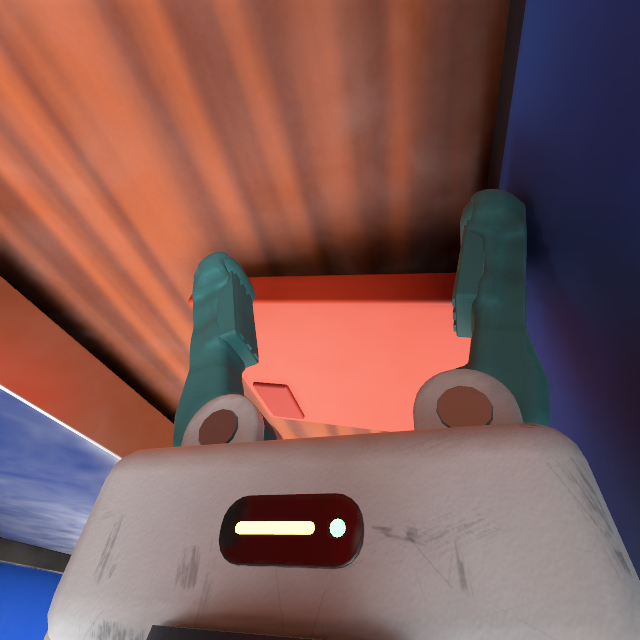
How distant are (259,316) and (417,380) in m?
0.096

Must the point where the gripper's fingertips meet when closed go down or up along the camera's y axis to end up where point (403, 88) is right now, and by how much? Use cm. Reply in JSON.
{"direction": "up", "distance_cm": 6.6}

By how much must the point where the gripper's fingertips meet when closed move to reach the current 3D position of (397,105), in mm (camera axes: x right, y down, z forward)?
(22, -62, 21)

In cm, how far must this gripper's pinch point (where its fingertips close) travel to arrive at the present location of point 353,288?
5.1

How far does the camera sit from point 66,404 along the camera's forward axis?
227mm

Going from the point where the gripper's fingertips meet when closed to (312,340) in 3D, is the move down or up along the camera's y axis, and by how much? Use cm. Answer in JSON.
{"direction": "down", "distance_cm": 3.5}

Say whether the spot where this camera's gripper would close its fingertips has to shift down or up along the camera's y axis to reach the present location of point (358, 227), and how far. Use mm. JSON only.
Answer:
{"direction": "up", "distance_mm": 24}

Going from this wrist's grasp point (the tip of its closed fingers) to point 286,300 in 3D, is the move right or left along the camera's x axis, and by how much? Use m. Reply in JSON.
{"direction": "left", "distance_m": 0.026}

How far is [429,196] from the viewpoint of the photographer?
0.169 metres

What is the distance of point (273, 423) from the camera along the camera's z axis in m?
0.363

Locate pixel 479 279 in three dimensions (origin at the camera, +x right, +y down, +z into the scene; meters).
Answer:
(0.038, -0.010, 0.083)

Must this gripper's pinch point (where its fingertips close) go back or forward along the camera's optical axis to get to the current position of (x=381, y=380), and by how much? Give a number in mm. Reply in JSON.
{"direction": "forward", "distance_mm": 90}

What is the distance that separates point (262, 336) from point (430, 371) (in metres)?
0.096

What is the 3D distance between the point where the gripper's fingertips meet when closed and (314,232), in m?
0.072

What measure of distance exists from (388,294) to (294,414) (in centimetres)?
14.6

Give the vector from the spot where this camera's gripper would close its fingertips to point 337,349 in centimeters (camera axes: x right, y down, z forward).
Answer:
(0.1, 4.1, 7.6)

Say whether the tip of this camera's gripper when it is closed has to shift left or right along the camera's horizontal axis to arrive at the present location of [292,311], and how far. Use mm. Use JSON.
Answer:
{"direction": "left", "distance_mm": 23}

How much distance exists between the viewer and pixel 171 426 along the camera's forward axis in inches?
12.81

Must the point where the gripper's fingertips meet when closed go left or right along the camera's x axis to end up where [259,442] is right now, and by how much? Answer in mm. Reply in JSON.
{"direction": "left", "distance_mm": 18}

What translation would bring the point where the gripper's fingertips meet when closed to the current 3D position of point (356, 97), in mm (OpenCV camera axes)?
(6, -64, 20)
